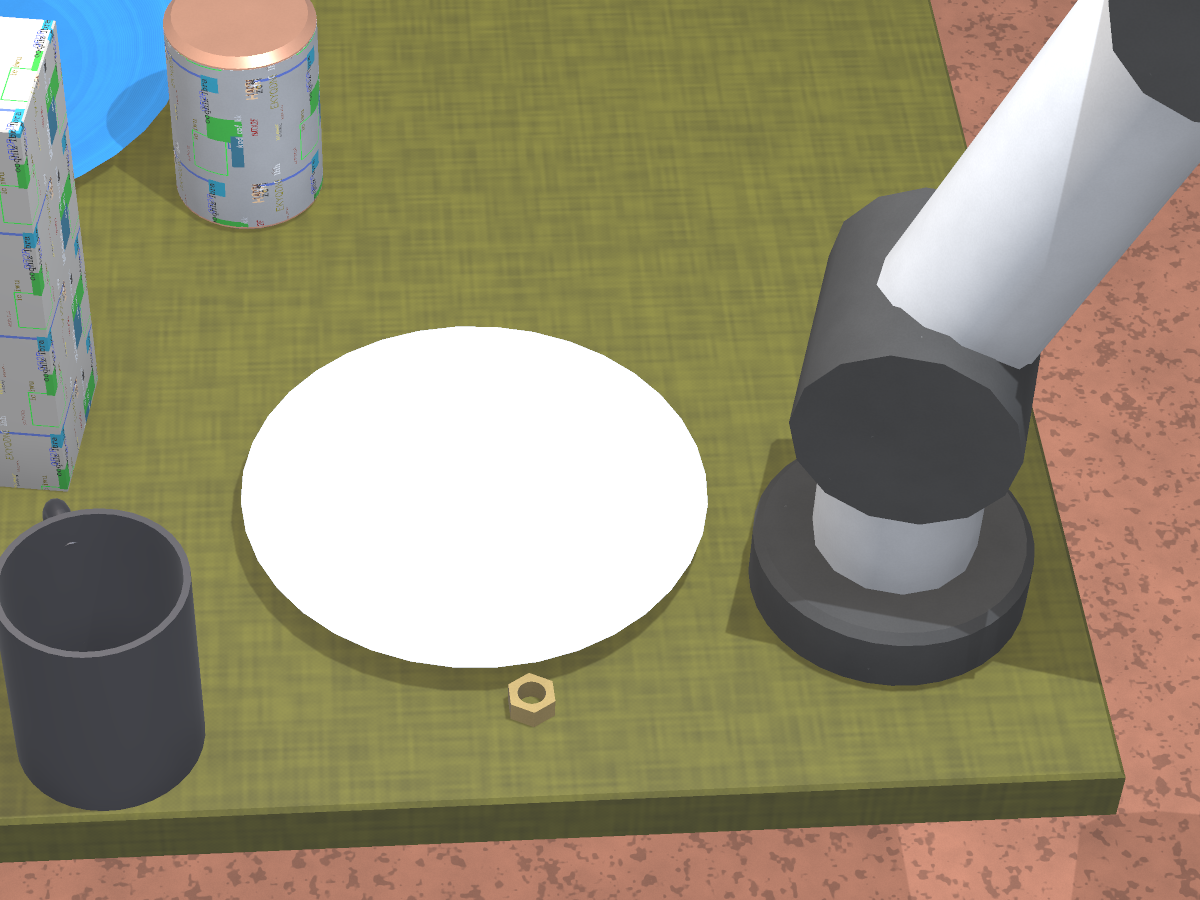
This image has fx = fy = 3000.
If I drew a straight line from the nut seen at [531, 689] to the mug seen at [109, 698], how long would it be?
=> 0.19 m
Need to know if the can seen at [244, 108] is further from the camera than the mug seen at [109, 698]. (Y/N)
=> Y
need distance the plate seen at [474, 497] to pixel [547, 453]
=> 0.04 m
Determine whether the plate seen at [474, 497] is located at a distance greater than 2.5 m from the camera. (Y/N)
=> N
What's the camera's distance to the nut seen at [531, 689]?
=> 1.30 m
